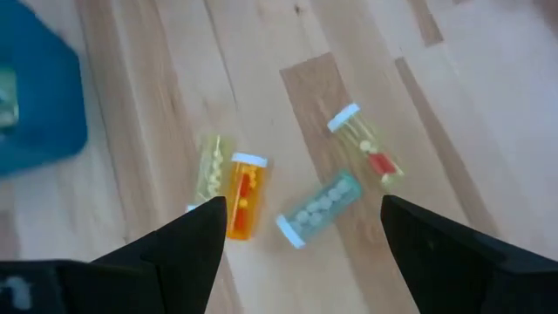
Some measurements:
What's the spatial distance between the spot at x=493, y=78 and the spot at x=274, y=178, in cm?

18.7

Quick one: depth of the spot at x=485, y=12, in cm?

22.6

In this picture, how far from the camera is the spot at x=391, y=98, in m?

0.224

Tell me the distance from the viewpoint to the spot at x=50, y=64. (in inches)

8.9

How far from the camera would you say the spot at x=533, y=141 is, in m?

0.205

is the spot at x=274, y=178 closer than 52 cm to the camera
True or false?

True.

